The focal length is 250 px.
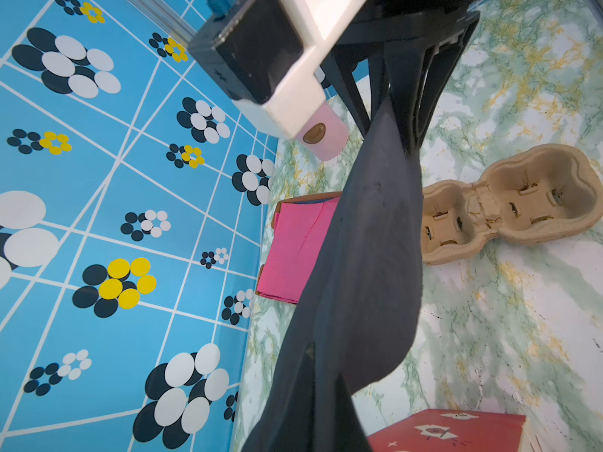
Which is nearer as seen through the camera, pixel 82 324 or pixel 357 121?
pixel 357 121

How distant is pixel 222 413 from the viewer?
22.99 inches

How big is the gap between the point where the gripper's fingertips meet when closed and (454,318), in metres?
0.332

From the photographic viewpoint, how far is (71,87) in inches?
18.52

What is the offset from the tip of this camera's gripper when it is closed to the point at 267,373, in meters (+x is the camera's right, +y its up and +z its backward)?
(-0.071, -0.232, -0.435)

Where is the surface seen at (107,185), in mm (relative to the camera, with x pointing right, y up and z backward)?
(-361, 72, -490)

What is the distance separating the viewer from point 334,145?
595 mm

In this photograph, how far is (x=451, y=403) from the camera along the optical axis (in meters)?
0.322

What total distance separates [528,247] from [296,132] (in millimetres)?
369

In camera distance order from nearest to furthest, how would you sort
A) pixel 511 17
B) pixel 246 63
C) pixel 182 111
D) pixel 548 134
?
pixel 246 63
pixel 548 134
pixel 511 17
pixel 182 111

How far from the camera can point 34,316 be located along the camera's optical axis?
0.395 metres

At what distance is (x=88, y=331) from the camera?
438 mm

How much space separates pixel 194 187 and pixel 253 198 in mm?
177

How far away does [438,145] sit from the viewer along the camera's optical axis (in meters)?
0.440

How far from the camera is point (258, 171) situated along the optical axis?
0.794 metres

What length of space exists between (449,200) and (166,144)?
23.20 inches

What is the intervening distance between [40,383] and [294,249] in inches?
16.30

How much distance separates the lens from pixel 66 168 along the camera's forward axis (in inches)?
17.68

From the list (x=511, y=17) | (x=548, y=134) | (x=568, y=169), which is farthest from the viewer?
(x=511, y=17)

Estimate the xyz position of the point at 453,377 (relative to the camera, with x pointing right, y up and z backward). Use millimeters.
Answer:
(197, -183, -328)

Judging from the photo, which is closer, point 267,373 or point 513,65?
point 513,65

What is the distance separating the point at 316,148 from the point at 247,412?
1.797 feet

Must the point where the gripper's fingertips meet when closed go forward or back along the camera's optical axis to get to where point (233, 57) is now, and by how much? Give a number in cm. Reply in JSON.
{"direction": "back", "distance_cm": 2.0}

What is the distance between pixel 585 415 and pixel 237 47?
0.418m

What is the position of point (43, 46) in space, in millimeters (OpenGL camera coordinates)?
(-448, 293, -449)

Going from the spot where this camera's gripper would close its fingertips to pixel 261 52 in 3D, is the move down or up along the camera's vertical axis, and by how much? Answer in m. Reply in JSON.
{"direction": "up", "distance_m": 0.099}

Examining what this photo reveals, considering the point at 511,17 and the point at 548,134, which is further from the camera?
the point at 511,17
